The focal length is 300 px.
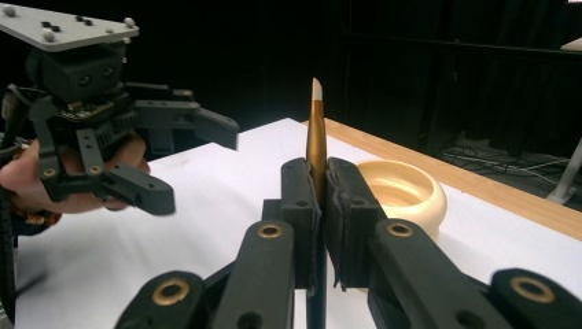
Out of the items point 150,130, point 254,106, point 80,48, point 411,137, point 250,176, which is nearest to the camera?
point 80,48

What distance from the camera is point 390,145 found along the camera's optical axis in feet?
1.92

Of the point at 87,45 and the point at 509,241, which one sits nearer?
the point at 87,45

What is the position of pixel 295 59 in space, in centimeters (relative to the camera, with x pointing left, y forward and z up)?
(-2.4, 133.4, 46.9)

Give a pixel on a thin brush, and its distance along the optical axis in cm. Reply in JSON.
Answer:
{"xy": [316, 141], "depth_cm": 12.8}

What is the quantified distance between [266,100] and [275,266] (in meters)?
1.26

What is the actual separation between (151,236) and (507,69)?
6.337 ft

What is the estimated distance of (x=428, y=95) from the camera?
1.50m

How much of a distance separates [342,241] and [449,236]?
31.7 centimetres

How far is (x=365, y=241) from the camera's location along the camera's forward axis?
0.08 meters

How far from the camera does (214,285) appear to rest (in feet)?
0.22

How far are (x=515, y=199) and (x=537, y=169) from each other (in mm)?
1680

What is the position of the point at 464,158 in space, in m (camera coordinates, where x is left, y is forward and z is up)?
(-1.070, 1.824, 0.037)

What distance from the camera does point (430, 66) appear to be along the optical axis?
143.3cm

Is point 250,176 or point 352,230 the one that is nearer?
point 352,230

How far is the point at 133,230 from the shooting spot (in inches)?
14.73

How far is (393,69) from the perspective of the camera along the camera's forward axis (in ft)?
4.98

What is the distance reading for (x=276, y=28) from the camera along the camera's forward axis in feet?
3.94
